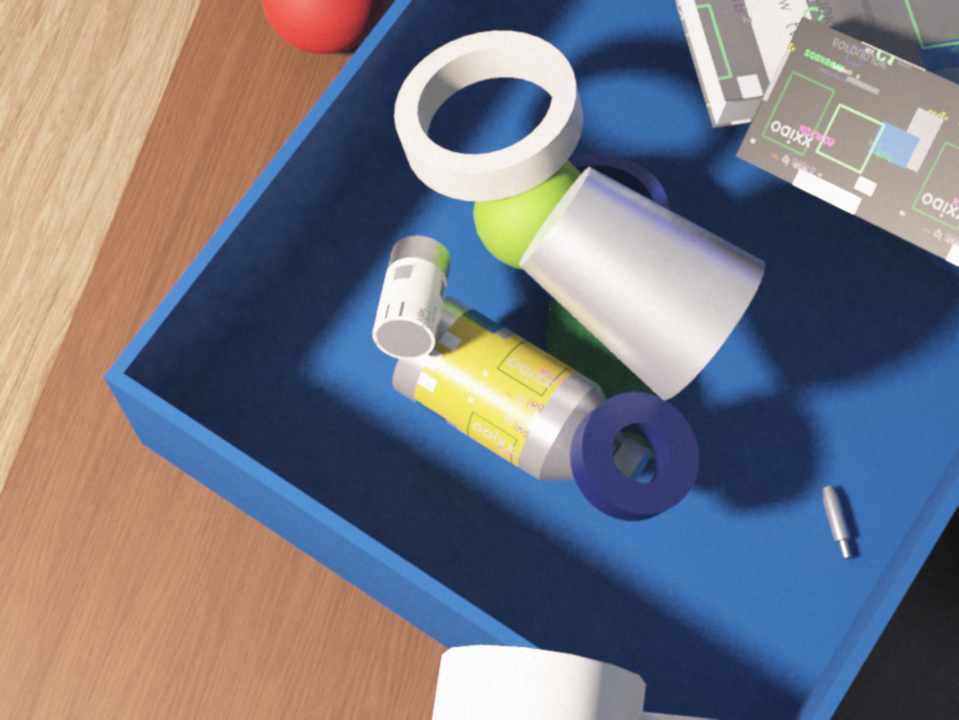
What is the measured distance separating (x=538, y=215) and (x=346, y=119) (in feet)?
0.423

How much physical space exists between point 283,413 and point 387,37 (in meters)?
0.224

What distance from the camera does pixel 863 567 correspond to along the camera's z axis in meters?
1.045

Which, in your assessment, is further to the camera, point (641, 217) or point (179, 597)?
point (179, 597)

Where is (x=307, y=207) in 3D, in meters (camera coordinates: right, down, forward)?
(-0.099, -0.088, 1.073)

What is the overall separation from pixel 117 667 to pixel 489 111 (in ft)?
1.309

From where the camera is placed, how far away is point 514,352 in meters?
1.002

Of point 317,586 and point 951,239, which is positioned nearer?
point 951,239

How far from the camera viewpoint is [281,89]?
3.762 feet

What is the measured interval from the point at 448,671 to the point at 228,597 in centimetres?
57.3

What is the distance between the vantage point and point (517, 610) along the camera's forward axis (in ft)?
3.400

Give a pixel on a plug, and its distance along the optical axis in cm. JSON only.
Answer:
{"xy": [837, 520], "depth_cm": 104.5}

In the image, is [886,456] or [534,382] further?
[886,456]

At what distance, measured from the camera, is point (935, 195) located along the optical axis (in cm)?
96.4

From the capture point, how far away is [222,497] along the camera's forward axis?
105.9 centimetres

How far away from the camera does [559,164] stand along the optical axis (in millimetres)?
1004

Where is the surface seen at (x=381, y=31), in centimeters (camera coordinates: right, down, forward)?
(-5.4, -18.1, 102.4)

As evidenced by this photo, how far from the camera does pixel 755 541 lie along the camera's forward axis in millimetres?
1050
